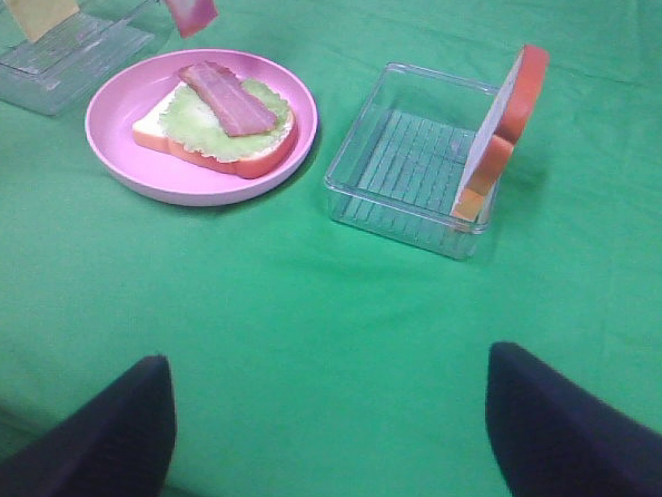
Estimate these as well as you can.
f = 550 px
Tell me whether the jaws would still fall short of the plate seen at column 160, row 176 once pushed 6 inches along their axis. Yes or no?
Yes.
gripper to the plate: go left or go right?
Left.
